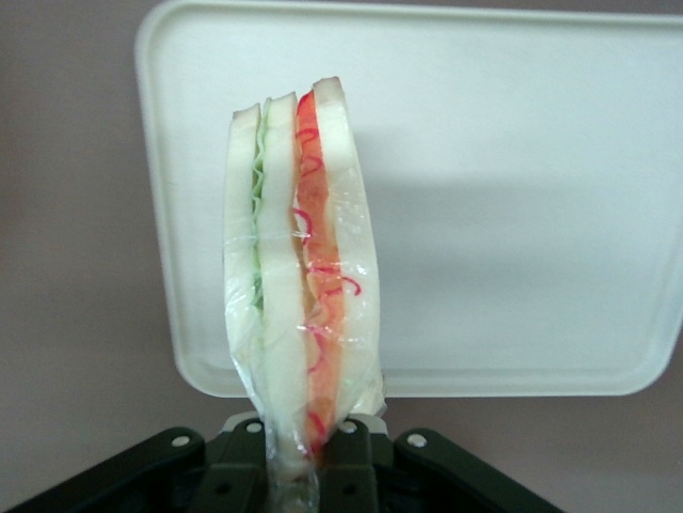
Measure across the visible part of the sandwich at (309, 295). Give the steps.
Physical span: about 5.3 cm
Opposite edges: (224, 299), (379, 293)
Span in pixels = sqrt((379 - 224)^2 + (299 - 293)^2) = 155 px
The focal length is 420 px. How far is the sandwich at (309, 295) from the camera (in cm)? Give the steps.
Distance = focal length * physical span / span in pixels = 420 * 5.3 / 155 = 14.4 cm
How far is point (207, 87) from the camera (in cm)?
24.9
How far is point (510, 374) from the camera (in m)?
0.329
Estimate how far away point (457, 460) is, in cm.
10.2
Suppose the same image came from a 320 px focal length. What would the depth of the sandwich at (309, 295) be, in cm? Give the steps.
Distance = focal length * physical span / span in pixels = 320 * 5.3 / 155 = 10.9 cm
